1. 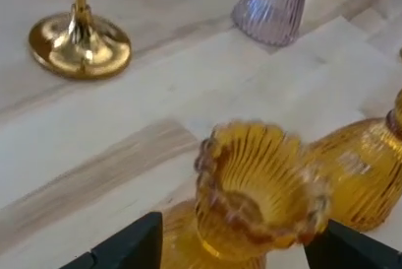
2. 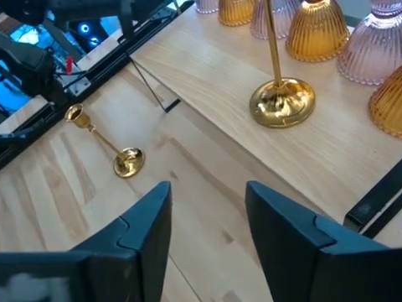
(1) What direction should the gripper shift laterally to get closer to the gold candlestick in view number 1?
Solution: left
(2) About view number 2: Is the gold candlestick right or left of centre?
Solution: left
